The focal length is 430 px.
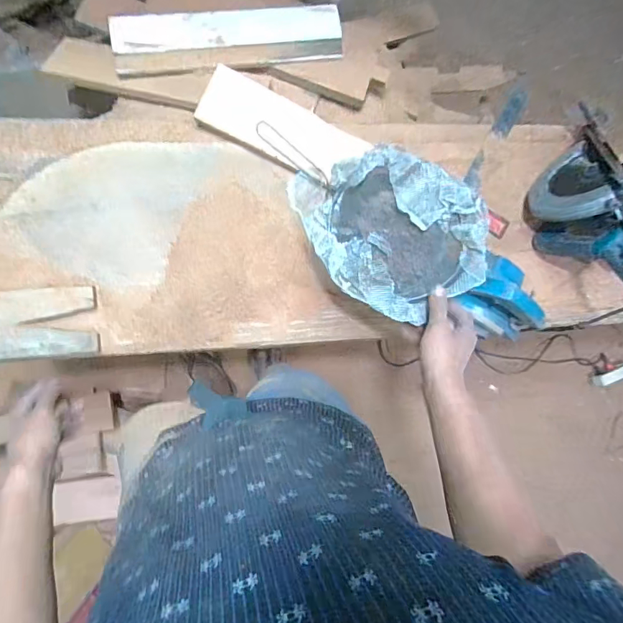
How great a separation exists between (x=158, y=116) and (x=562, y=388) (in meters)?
1.743

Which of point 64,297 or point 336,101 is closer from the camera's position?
point 64,297

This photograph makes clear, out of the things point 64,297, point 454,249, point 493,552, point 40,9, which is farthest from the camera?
point 40,9

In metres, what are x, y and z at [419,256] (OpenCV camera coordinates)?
(0.157, -0.079, 0.647)

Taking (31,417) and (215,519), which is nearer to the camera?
(215,519)

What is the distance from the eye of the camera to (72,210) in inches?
29.24

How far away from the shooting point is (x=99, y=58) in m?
0.850

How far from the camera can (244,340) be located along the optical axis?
806mm

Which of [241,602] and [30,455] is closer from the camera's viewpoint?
[241,602]

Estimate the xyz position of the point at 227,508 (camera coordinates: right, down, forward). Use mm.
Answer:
(-61, 142, 304)

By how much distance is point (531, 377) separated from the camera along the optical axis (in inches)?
68.21

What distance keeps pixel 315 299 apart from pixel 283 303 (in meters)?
0.063

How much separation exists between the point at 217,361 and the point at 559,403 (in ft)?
4.569

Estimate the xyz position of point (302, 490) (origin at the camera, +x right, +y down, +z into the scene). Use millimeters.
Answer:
(-8, 132, 315)

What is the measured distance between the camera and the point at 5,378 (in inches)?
49.13

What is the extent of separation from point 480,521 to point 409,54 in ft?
3.998

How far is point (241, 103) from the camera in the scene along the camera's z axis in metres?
0.790

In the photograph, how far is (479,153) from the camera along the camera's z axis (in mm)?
885

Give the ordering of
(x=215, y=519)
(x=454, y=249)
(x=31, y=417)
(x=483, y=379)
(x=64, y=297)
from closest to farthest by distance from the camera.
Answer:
(x=215, y=519)
(x=31, y=417)
(x=454, y=249)
(x=64, y=297)
(x=483, y=379)

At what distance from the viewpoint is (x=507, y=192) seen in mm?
937

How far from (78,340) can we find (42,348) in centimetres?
6.1

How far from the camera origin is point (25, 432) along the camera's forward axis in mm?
500

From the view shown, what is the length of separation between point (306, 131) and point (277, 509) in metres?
0.700
